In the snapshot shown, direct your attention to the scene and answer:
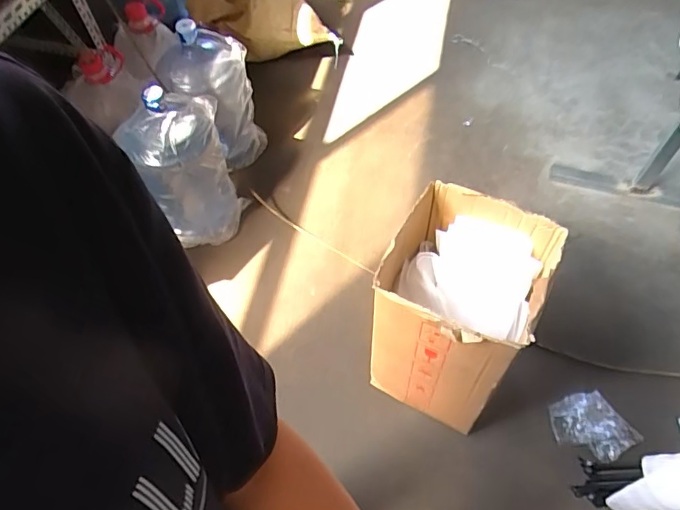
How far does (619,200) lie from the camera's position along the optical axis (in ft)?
5.47

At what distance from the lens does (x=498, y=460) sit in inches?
49.01

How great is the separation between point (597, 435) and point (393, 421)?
0.51 metres

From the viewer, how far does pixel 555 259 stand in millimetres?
976

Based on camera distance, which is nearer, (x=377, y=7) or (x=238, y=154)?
(x=238, y=154)

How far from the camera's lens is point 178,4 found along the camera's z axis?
1.99 metres

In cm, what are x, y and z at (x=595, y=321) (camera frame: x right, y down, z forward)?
(75.5, 19.7, 151.7)

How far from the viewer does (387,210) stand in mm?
1600

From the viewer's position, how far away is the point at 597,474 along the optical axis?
694 millimetres

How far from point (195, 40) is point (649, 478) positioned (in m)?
1.44

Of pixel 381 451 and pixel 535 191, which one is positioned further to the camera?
pixel 535 191

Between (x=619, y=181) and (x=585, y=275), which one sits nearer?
(x=585, y=275)

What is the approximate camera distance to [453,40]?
201.3 cm

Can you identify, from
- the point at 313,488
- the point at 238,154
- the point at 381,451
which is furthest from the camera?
the point at 238,154

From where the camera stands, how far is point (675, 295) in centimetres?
144.8

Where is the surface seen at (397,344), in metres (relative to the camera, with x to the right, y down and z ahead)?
(0.121, 0.187, 1.069)

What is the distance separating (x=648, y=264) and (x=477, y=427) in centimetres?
72.4

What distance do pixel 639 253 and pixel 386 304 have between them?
980 millimetres

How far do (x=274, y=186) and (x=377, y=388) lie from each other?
0.80m

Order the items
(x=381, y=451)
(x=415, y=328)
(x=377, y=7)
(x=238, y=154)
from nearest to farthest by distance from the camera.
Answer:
(x=415, y=328), (x=381, y=451), (x=238, y=154), (x=377, y=7)

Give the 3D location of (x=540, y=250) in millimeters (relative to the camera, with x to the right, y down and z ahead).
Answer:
(413, -8, 1058)

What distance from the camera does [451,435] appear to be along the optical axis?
1303 millimetres

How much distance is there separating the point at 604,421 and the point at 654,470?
772 millimetres
